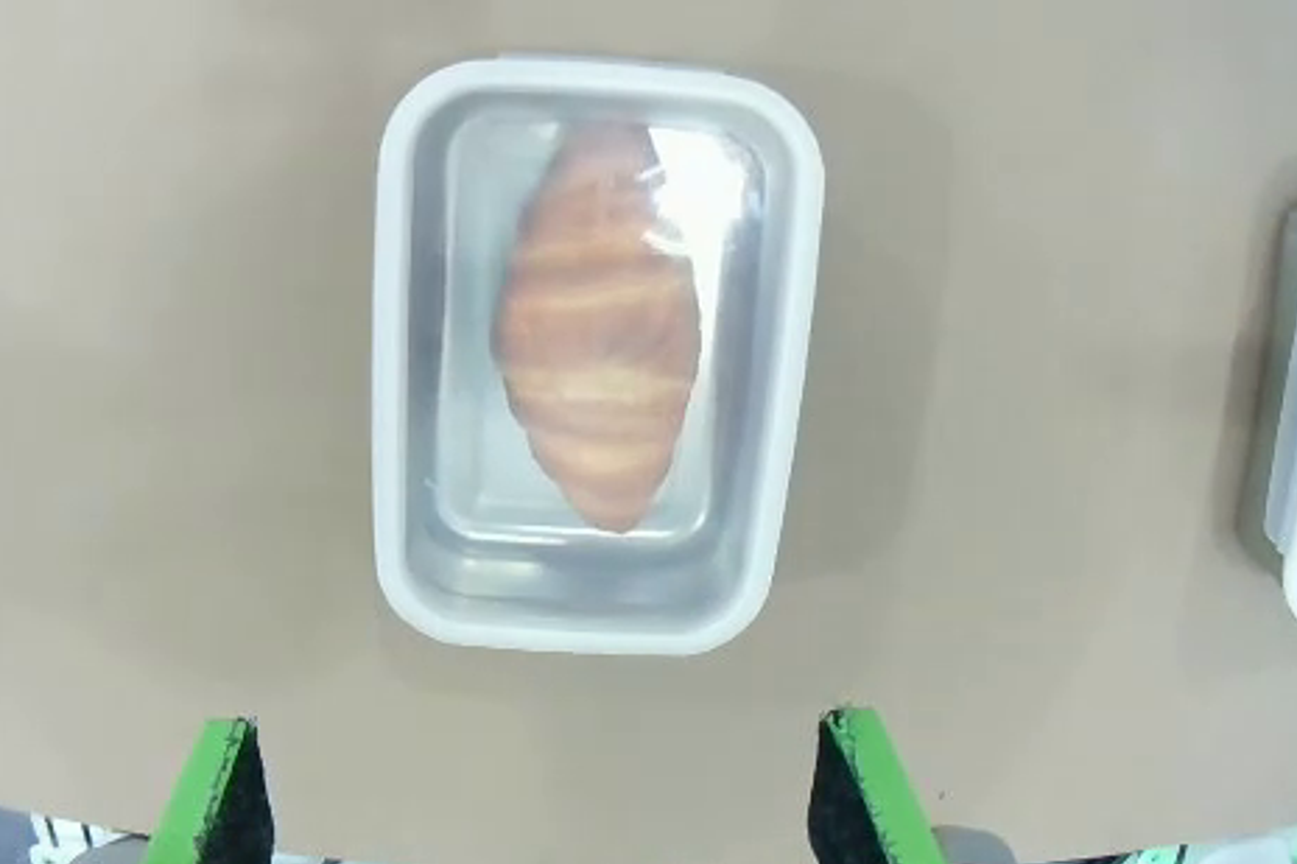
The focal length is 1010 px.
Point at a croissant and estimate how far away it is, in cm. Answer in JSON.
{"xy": [596, 317], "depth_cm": 31.4}
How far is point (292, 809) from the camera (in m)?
0.45
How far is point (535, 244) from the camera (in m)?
0.32
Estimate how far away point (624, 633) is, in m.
0.36
